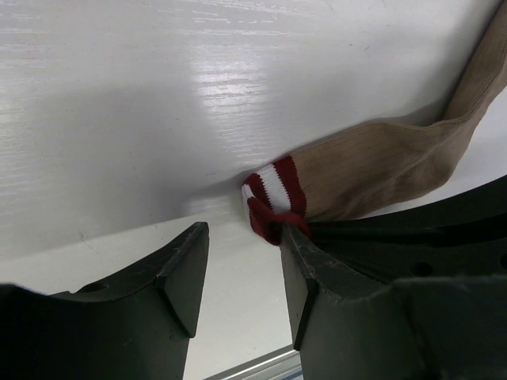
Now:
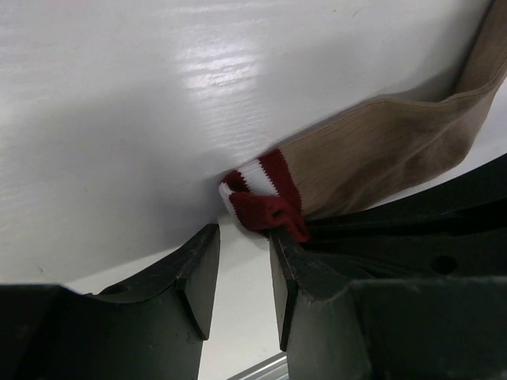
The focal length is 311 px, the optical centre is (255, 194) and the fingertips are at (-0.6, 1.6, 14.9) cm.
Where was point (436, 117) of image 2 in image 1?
[424, 139]
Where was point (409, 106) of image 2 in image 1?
[401, 128]
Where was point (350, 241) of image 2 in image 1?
[344, 241]
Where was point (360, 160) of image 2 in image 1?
[359, 172]
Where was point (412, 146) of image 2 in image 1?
[402, 164]
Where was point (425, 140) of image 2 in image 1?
[414, 160]
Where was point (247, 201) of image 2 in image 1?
[262, 201]
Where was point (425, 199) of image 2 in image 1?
[416, 215]
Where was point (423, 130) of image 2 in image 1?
[412, 150]
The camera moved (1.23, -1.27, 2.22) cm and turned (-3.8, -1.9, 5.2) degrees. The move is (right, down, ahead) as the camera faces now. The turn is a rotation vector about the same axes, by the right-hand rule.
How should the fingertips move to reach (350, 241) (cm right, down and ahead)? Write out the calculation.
In image 1: (344, 241)
Lens distortion: small
Without the rotation = (344, 241) rotated by (3.8, 1.9, -5.2) degrees = (358, 212)
Shift in y = 212 - 241 = -29 px
Pixels from centre = 212 - 194 = 18 px
Depth = (focal length * move down - pixels from centre * move ahead) / shift = (311 * (-1.27) - 18 * 2.22) / (-29) = (-394.97 - 39.96) / (-29) = -434.93 / (-29) = 15.0 cm
Right of the camera = (x - centre x) * depth / focal length = (350 - 255) * 15.0 / 311 = 4.6 cm
Down from the camera = (y - centre y) * depth / focal length = (241 - 194) * 15.0 / 311 = 2.3 cm
Offset = (right, down, depth) - fingertips = (4.6, 2.3, 15.0) - (-0.6, 1.6, 14.9) = (5.2, 0.7, 0.1) cm
Would the fingertips close on that exact spot? no
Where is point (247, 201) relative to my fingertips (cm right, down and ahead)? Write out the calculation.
In image 1: (262, 201)
Lens distortion: small
Without the rotation = (262, 201) rotated by (3.8, 1.9, -5.2) degrees = (272, 179)
Shift in x = 272 - 247 = 25 px
Pixels from centre = 272 - 255 = 17 px
Depth = (focal length * move right - pixels from centre * move ahead) / shift = (311 * 1.23 - 17 * 2.22) / 25 = (382.53 - 37.74) / 25 = 344.79 / 25 = 13.8 cm
Right of the camera = (x - centre x) * depth / focal length = (247 - 255) * 13.8 / 311 = -0.4 cm
Down from the camera = (y - centre y) * depth / focal length = (201 - 194) * 13.8 / 311 = 0.3 cm
Offset = (right, down, depth) - fingertips = (-0.4, 0.3, 13.8) - (-0.6, 1.6, 14.9) = (0.2, -1.3, -1.1) cm
Would the fingertips close on that exact spot? maybe
